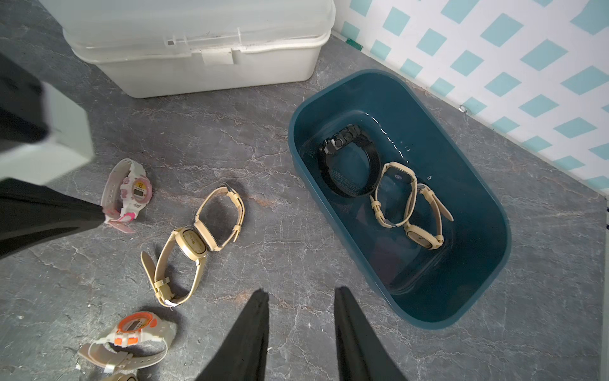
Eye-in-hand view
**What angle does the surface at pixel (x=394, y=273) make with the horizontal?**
Approximately 1 degree

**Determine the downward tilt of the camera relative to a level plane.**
Approximately 73 degrees

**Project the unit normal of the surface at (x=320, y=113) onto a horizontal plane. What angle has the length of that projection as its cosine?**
Approximately 6 degrees

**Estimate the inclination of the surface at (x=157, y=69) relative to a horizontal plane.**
Approximately 84 degrees

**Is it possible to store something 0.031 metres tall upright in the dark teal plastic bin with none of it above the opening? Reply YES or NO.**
YES

